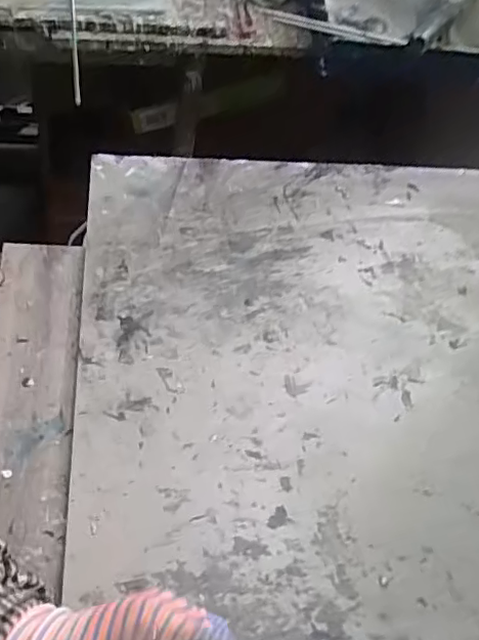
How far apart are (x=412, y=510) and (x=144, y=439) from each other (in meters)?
0.206

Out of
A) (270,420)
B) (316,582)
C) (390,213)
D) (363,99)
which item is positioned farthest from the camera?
(363,99)

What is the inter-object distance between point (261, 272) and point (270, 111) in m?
0.535

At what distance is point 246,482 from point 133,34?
555mm

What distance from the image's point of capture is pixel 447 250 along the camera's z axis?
59.1cm

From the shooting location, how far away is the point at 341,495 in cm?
44.3

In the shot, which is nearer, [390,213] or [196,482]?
[196,482]

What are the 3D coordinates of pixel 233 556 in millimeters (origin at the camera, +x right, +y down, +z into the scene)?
(-6, 169, 402)

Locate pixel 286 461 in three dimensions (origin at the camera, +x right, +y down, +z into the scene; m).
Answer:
(0.033, 0.111, 0.450)

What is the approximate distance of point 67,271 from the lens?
0.515 meters

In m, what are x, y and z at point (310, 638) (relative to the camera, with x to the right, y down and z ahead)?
(0.046, 0.214, 0.382)

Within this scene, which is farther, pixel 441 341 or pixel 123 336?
pixel 441 341

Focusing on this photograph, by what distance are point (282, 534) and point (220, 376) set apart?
0.133 m

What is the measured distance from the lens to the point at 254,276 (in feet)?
1.778

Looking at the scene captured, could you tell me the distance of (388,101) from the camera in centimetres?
103.3

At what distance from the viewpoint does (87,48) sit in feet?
2.379

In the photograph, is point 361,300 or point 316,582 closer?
point 316,582

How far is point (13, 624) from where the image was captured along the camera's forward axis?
275 mm

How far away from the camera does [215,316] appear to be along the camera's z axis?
51.1 centimetres

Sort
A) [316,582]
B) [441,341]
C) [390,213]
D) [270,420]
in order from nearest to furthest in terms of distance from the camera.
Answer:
[316,582] → [270,420] → [441,341] → [390,213]

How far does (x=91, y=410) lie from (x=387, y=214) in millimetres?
345

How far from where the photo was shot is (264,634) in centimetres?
37.8

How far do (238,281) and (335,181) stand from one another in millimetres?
157
